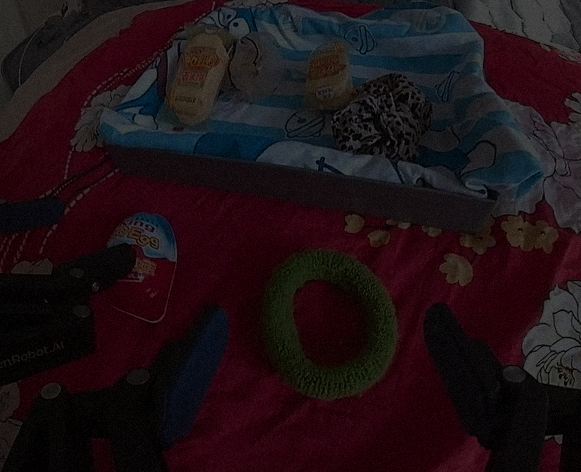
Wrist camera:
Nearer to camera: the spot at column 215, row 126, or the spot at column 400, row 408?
spot at column 400, row 408

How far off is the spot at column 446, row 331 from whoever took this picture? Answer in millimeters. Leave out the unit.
90

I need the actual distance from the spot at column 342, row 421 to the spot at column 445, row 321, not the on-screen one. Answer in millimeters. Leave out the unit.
92

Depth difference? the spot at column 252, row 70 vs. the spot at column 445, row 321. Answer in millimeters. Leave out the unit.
176

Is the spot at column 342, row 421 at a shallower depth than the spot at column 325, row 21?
yes

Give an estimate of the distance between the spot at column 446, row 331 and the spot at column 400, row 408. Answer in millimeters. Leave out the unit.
84

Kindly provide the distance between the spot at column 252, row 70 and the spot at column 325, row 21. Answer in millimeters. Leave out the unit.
116

